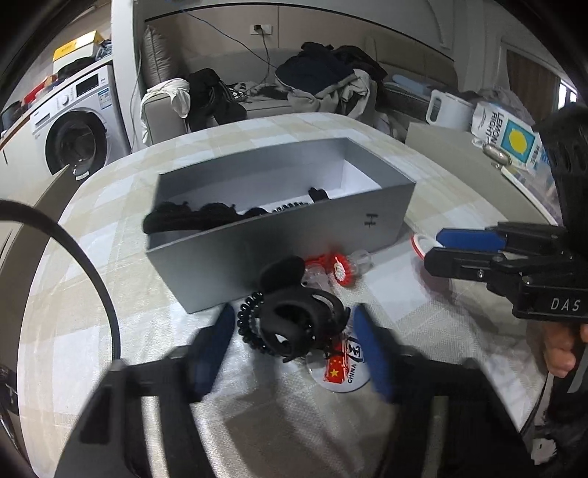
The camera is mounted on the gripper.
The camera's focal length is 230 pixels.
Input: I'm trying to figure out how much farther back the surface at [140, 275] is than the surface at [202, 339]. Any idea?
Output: 0.083 m
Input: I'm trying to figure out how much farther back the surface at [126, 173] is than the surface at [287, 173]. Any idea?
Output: 0.109 m
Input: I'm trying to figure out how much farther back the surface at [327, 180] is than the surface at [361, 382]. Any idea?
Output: 0.124 m
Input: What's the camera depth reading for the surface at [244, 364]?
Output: 0.122 m
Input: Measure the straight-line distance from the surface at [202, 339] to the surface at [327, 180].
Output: 0.203 m
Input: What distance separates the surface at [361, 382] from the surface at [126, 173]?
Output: 0.464 m
